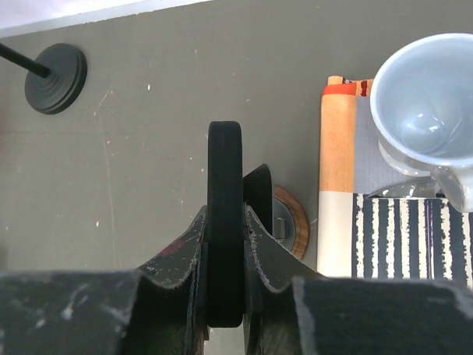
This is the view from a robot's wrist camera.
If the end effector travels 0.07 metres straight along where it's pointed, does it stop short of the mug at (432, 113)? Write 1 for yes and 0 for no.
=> 1
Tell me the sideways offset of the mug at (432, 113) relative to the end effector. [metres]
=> Roughly 0.16 metres to the right for the mug at (432, 113).
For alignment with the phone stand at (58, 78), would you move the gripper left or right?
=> I'm going with left.
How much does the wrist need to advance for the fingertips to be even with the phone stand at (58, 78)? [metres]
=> Approximately 0.31 metres.
